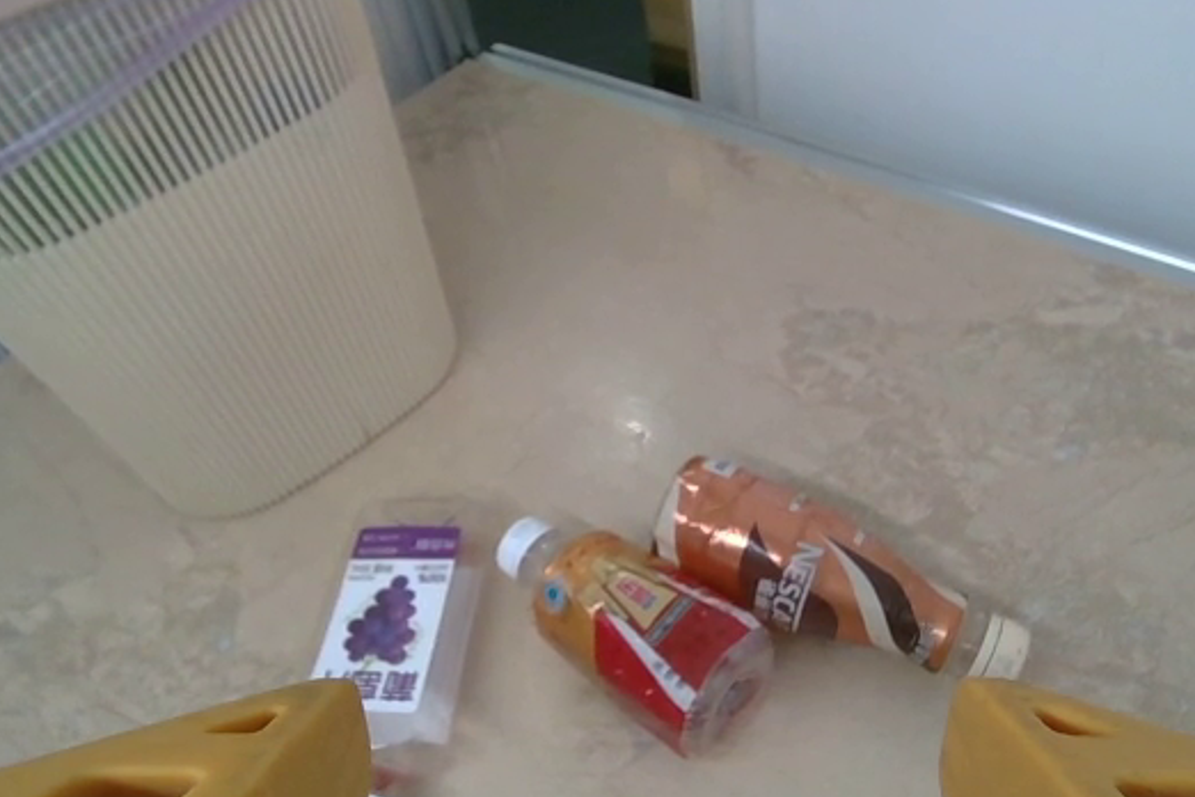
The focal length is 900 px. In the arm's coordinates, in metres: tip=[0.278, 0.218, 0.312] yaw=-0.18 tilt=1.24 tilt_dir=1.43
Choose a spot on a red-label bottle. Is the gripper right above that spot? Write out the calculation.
Red-label bottle: pixel (651, 644)
Going straight down, the gripper lands: below the image
Offset right in the image ≈ -0.029 m
Offset up in the image ≈ 0.139 m
Image right, in the arm's axes = (cos(yaw), sin(yaw)) = (cos(-0.18), sin(-0.18)) = (0.984, -0.179)
Image up, in the arm's axes = (-sin(yaw), cos(yaw)) = (0.179, 0.984)
Move = offset right × image right + offset up × image up = -0.029 × (0.984, -0.179) + 0.139 × (0.179, 0.984) = (-0.004, 0.142) m
Goal = tip + move = (0.278, 0.218) + (-0.004, 0.142) = (0.274, 0.360) m
Distance to move = √((-0.004)² + 0.142²) = 0.142 m
Lined up (within 0.02 m)? 0.142 ≥ 0.02, so no
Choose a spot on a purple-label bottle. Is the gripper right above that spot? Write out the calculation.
Purple-label bottle: pixel (390, 644)
Going straight down, the gripper lands: below the image
Offset right in the image ≈ -0.147 m
Offset up in the image ≈ 0.154 m
Image right, in the arm's axes = (cos(yaw), sin(yaw)) = (cos(-0.18), sin(-0.18)) = (0.984, -0.179)
Image up, in the arm's axes = (-sin(yaw), cos(yaw)) = (0.179, 0.984)
Move = offset right × image right + offset up × image up = -0.147 × (0.984, -0.179) + 0.154 × (0.179, 0.984) = (-0.117, 0.178) m
Goal = tip + move = (0.278, 0.218) + (-0.117, 0.178) = (0.161, 0.396) m
Distance to move = √((-0.117)² + 0.178²) = 0.213 m
Lined up (within 0.02 m)? 0.213 ≥ 0.02, so no
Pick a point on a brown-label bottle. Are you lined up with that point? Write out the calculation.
Brown-label bottle: pixel (827, 569)
Going straight down, the gripper lands: below the image
Offset right in the image ≈ 0.045 m
Offset up in the image ≈ 0.172 m
Image right, in the arm's axes = (cos(yaw), sin(yaw)) = (cos(-0.18), sin(-0.18)) = (0.984, -0.179)
Image up, in the arm's axes = (-sin(yaw), cos(yaw)) = (0.179, 0.984)
Move = offset right × image right + offset up × image up = 0.045 × (0.984, -0.179) + 0.172 × (0.179, 0.984) = (0.075, 0.161) m
Goal = tip + move = (0.278, 0.218) + (0.075, 0.161) = (0.353, 0.379) m
Distance to move = √(0.075² + 0.161²) = 0.178 m
Lined up (within 0.02 m)? 0.178 ≥ 0.02, so no
